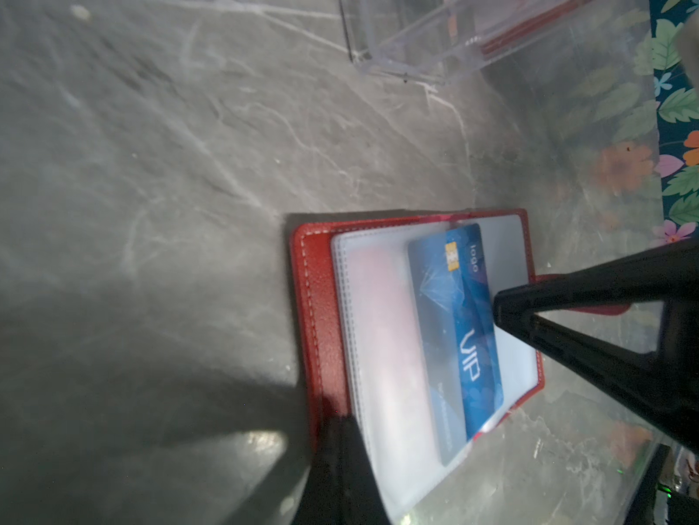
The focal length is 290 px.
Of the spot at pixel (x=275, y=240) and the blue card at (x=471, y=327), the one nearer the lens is the spot at pixel (x=275, y=240).
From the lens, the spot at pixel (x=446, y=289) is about 12.4 cm away.
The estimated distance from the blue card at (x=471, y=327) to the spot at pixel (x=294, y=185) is 9.7 cm.
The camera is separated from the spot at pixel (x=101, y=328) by 6.6 cm.
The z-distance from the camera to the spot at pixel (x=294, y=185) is 9.5 cm.
